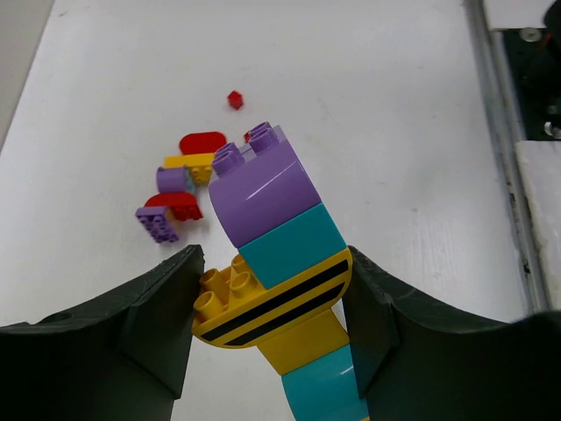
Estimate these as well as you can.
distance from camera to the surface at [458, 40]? 539 millimetres
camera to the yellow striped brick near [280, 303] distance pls 121 millimetres
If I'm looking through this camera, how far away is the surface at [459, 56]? 528 millimetres
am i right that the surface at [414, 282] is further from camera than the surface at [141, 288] yes
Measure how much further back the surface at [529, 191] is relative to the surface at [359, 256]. 319 millimetres
